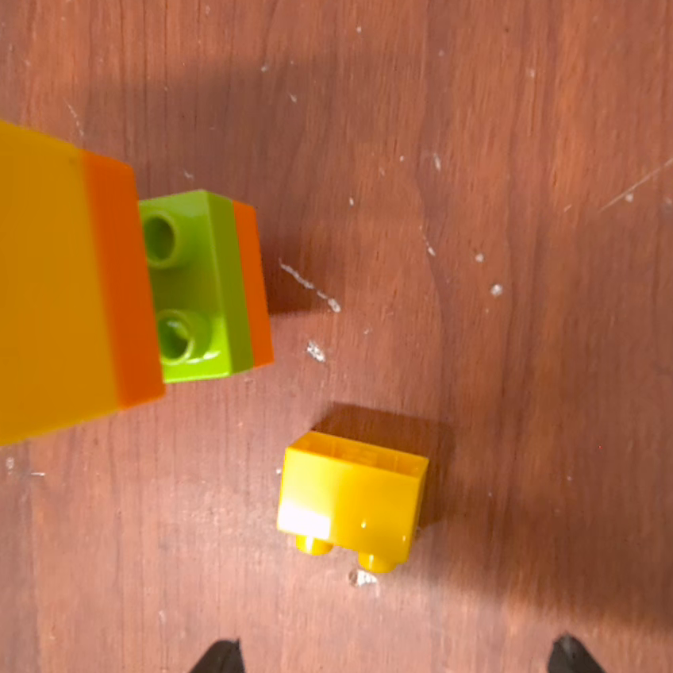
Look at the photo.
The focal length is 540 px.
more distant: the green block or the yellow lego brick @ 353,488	The yellow lego brick
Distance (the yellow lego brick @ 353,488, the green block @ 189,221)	2.4 in
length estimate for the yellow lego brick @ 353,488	1.2 in
